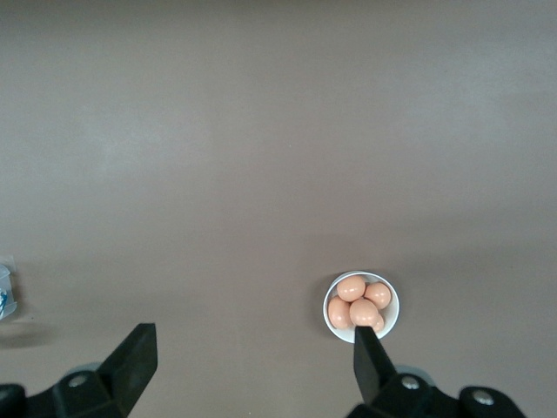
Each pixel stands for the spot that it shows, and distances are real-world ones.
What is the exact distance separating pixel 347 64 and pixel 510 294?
46.9 centimetres

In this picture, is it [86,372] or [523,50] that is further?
[523,50]

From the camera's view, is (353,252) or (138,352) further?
(353,252)

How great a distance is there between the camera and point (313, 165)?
21.42 inches

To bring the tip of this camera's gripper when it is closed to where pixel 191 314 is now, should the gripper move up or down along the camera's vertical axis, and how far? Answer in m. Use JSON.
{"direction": "down", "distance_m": 0.123}

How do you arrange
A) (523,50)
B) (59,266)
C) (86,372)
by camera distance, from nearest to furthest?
(86,372) < (523,50) < (59,266)

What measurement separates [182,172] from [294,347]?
35.6cm

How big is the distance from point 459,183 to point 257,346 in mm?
437

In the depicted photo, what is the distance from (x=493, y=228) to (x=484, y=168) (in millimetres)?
101

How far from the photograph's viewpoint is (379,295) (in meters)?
0.53

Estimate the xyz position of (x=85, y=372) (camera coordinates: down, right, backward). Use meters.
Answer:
(0.053, -0.064, -0.109)

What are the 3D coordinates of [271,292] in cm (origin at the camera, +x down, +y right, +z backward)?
(14.0, -1.6, -57.7)

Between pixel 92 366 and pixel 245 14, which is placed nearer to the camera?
pixel 245 14

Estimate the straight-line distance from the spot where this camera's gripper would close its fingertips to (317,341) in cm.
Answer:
46.3

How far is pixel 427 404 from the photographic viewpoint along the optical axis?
3.81 inches

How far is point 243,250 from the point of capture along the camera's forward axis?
56.8cm

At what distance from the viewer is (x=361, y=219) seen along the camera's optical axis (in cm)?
55.4

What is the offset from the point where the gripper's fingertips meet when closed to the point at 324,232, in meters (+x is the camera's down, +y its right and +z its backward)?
(-0.024, 0.083, -0.395)

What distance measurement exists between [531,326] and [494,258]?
0.14 meters

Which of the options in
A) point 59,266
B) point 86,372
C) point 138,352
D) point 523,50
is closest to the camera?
point 86,372

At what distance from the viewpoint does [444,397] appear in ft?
0.34

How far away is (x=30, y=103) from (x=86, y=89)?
9.7 cm

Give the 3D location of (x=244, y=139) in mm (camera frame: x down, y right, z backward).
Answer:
(-113, -58, -541)

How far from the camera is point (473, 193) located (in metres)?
0.54

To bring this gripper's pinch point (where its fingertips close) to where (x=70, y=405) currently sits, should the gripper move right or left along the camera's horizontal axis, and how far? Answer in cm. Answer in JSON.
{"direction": "left", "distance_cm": 4.9}

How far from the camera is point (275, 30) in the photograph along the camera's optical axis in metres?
0.52

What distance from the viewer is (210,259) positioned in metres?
0.57
